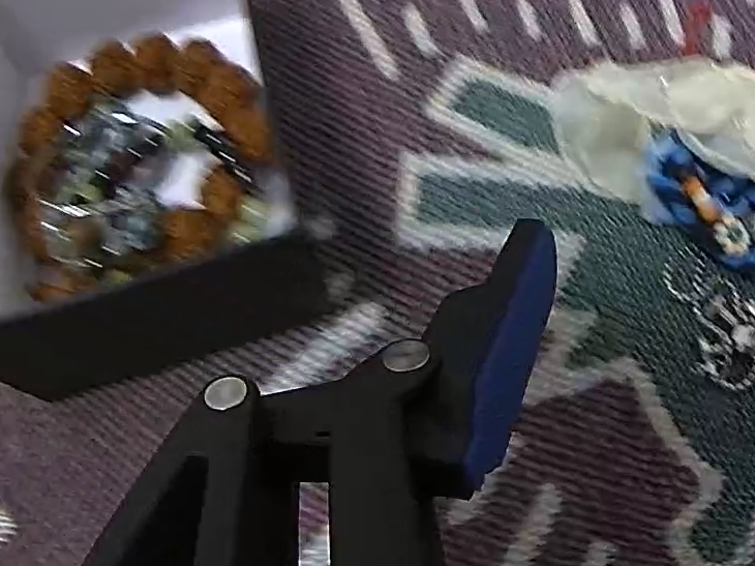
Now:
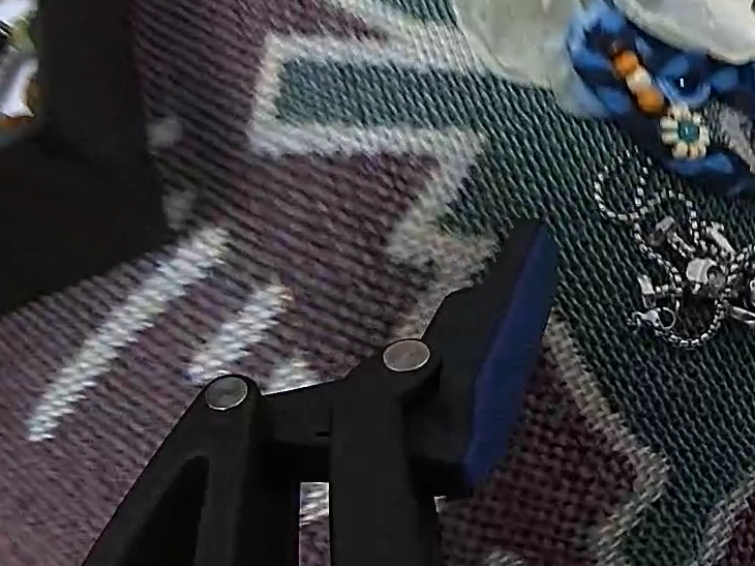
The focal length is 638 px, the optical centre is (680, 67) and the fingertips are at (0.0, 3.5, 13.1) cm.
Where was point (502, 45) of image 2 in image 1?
[597, 170]
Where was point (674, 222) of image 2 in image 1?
[723, 300]
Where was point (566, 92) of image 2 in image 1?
[647, 207]
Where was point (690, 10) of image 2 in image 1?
[735, 146]
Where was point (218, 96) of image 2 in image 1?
[365, 200]
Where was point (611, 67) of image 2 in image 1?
[681, 189]
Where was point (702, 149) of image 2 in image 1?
[745, 247]
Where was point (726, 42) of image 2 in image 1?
out of view
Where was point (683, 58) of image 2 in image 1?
[729, 180]
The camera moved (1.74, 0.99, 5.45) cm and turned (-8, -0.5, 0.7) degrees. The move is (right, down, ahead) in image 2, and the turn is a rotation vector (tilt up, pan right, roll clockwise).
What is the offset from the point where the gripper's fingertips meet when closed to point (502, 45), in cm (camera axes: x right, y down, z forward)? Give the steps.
In image 1: (597, 170)
Lens distortion: small
With the camera's turn undone = (597, 170) rotated by (8, 0.5, -0.7) degrees = (604, 81)
Parallax in x = 604 − 502 = 102 px
Pixels from centre = 604 − 680 = -76 px
Depth = (focal length × move right − pixels from centre × move ahead) / parallax = (638 × 1.74 − (-76) × 5.45) / 102 = (1110.12 − (-414.2)) / 102 = 1524.32 / 102 = 14.9 cm
Right of the camera = (x − centre x) × depth / focal length = (502 − 680) × 14.9 / 638 = -4.2 cm
Down from the camera = (y − centre y) × depth / focal length = (45 − 67) × 14.9 / 638 = -0.5 cm
From the fingertips = (right, down, depth) − fingertips = (-4.2, -0.5, 14.9) − (0.0, 3.5, 13.1) = (-4.2, -4.0, 1.8) cm
Would closing now pinch that exact spot? no
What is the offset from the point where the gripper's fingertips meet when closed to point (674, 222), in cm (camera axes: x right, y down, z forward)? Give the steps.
In image 1: (723, 300)
Lens distortion: small
With the camera's turn undone = (723, 300) rotated by (8, 0.5, -0.7) degrees = (729, 203)
Parallax in x = 729 − 674 = 55 px
Pixels from centre = 729 − 680 = 49 px
Depth = (focal length × move right − pixels from centre × move ahead) / parallax = (638 × 1.74 − 49 × 5.45) / 55 = (1110.12 − 267.05) / 55 = 843.07 / 55 = 15.3 cm
Right of the camera = (x − centre x) × depth / focal length = (674 − 680) × 15.3 / 638 = -0.1 cm
Down from the camera = (y − centre y) × depth / focal length = (222 − 67) × 15.3 / 638 = 3.7 cm
From the fingertips = (right, down, depth) − fingertips = (-0.1, 3.7, 15.3) − (0.0, 3.5, 13.1) = (-0.1, 0.2, 2.2) cm
Would closing now pinch that exact spot? no
